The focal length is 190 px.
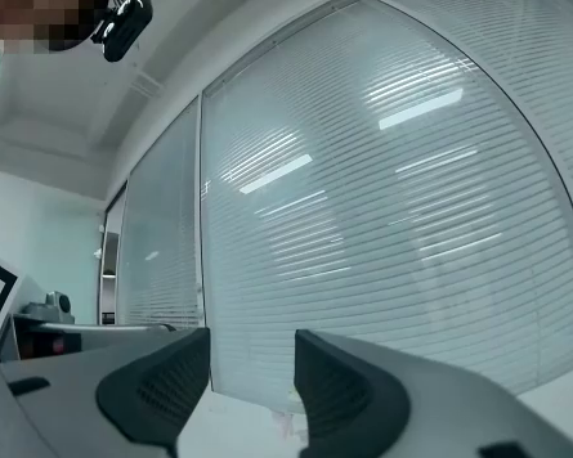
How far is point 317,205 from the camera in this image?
0.520 metres

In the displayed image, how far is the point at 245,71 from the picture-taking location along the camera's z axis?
861 millimetres

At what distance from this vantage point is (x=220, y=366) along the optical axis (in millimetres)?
531

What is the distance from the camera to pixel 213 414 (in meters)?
0.382

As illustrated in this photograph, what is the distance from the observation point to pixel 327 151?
540 mm

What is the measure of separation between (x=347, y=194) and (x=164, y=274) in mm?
807

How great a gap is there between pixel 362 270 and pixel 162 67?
8.003ft

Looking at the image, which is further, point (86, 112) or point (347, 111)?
point (86, 112)

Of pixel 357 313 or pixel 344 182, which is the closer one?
pixel 357 313

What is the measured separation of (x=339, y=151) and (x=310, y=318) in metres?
0.444

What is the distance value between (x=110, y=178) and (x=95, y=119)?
78.0cm

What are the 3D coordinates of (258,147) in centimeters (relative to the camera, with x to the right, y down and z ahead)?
(-9.4, -29.4, 66.8)

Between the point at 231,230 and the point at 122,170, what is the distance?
70.06 inches

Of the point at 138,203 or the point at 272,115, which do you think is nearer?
the point at 272,115

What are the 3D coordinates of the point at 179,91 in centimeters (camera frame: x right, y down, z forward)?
(-77.1, -107.7, 117.9)

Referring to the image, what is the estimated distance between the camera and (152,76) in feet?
4.689

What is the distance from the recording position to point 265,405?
1.423 feet

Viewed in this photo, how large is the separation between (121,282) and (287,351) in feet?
3.994

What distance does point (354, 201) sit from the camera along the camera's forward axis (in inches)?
18.86

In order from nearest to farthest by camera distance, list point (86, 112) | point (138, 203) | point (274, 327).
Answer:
point (274, 327) < point (138, 203) < point (86, 112)

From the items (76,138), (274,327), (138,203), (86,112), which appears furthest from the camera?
(76,138)

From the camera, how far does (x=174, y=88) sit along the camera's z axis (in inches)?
50.45

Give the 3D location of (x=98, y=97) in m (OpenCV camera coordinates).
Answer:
(-1.954, -1.506, 1.283)
